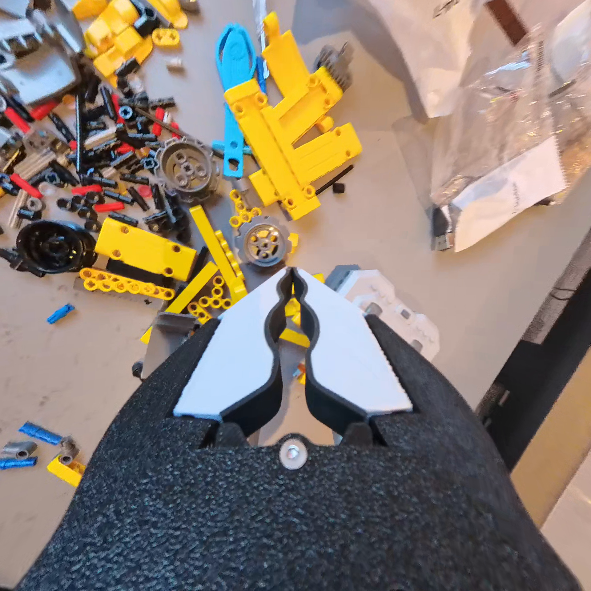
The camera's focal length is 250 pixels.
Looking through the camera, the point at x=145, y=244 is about one hundred sixty-three millimetres away.
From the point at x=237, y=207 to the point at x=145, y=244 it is sixty-six millimetres.
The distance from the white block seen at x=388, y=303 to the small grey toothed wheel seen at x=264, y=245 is one hundred one millimetres.
